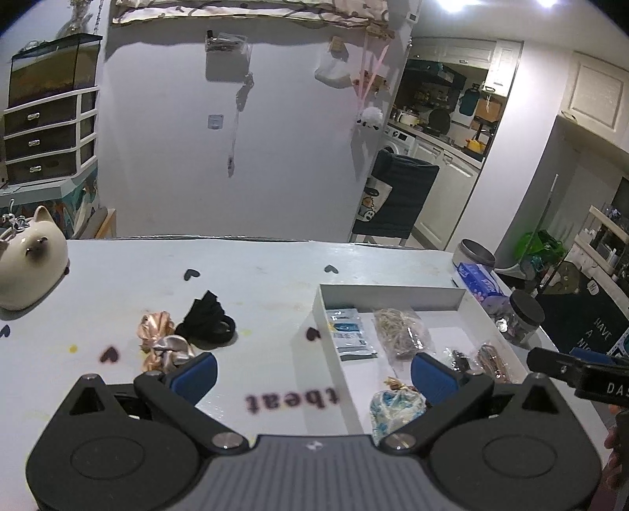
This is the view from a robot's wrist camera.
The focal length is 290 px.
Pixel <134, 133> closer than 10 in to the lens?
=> nope
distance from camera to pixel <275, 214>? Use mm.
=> 1252 mm
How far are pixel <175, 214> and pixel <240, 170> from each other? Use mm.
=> 332 mm
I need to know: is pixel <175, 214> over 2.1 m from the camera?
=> nope
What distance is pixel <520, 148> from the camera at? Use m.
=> 1.403 m
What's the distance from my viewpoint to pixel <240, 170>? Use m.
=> 1.080 m
